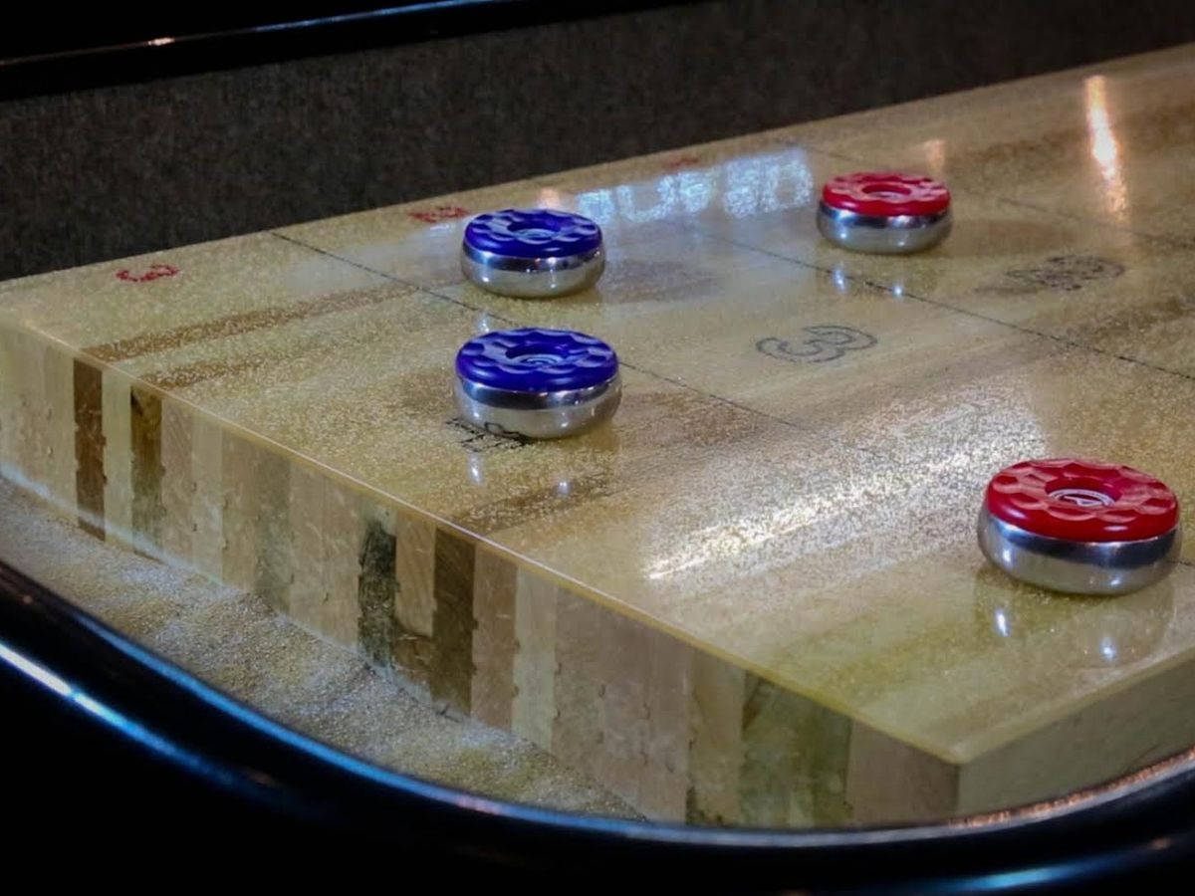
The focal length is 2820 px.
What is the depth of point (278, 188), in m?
1.24
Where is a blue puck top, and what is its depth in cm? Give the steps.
Position in the image: (537, 359)
Edges: (456, 359), (616, 360)
Span in pixels = sqrt((616 - 456)^2 + (360 - 359)^2) = 160 px
Real span ≈ 5.5 cm
Depth = focal length * real span / span in pixels = 2820 * 5.5 / 160 = 96.9 cm
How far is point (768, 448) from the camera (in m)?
0.95
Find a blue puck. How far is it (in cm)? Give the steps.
Position in the image: (537, 382)
Edges: (456, 381), (620, 382)
Span in pixels = sqrt((620 - 456)^2 + (382 - 381)^2) = 164 px
Real span ≈ 5.6 cm
Depth = focal length * real span / span in pixels = 2820 * 5.6 / 164 = 96.3 cm
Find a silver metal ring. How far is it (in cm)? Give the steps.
Position in the image: (1076, 560)
Edges: (979, 545), (1172, 566)
Span in pixels = sqrt((1172 - 979)^2 + (566 - 545)^2) = 194 px
Real span ≈ 5.9 cm
Depth = focal length * real span / span in pixels = 2820 * 5.9 / 194 = 85.8 cm
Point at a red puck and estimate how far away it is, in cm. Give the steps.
Position in the image: (1080, 501)
Edges: (987, 491), (1176, 510)
Span in pixels = sqrt((1176 - 987)^2 + (510 - 491)^2) = 190 px
Real span ≈ 5.9 cm
Depth = focal length * real span / span in pixels = 2820 * 5.9 / 190 = 87.6 cm
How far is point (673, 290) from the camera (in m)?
1.13
